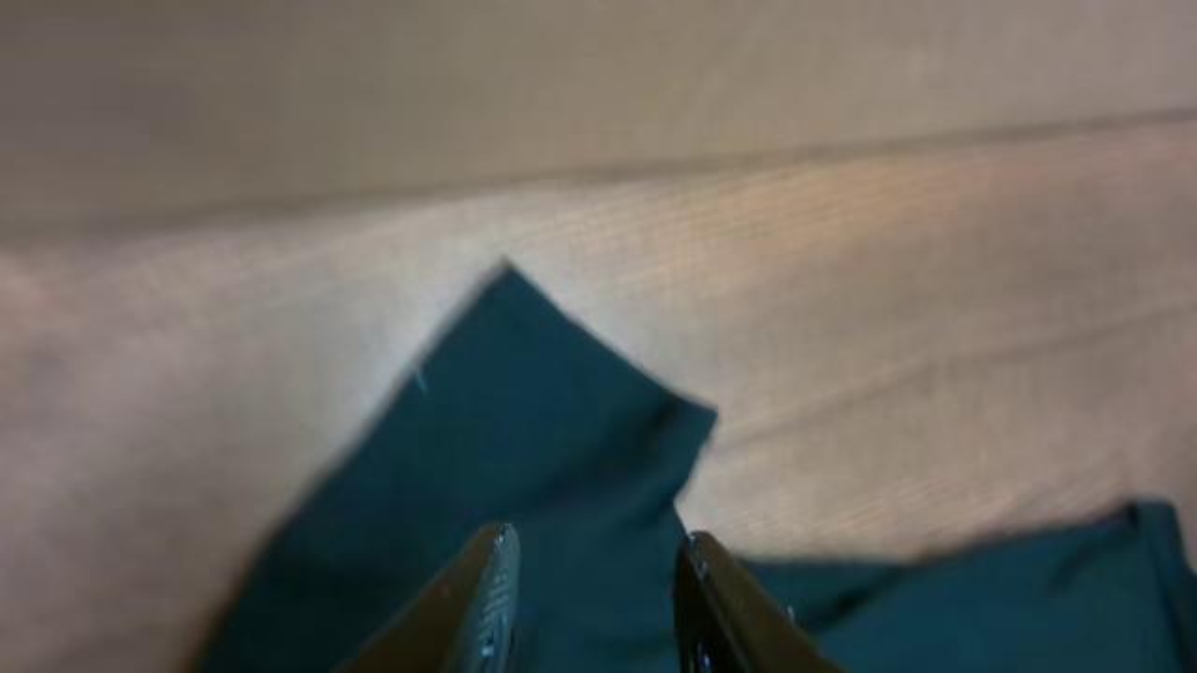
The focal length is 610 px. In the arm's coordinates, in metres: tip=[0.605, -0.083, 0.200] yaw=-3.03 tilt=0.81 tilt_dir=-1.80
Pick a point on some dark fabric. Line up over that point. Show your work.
Dark fabric: pixel (530, 436)
Spot straight below the gripper: (449, 531)
Error right in the picture ~ 0.035 m
Error up in the picture ~ 0.045 m
Picture right, in the arm's axes = (cos(yaw), sin(yaw)) = (cos(-3.03), sin(-3.03)) = (-0.994, -0.111)
Picture up, in the arm's axes = (-sin(yaw), cos(yaw)) = (0.111, -0.994)
Move = error right * picture right + error up * picture up = 0.035 * (-0.994, -0.111) + 0.045 * (0.111, -0.994) = (-0.030, -0.049) m
Goal = tip + move = (0.605, -0.083) + (-0.030, -0.049) = (0.575, -0.132) m
Length of the move = sqrt((-0.030)**2 + (-0.049)**2) = 0.057 m
Already lined up (within 0.02 m)? 0.057 >= 0.02, so no
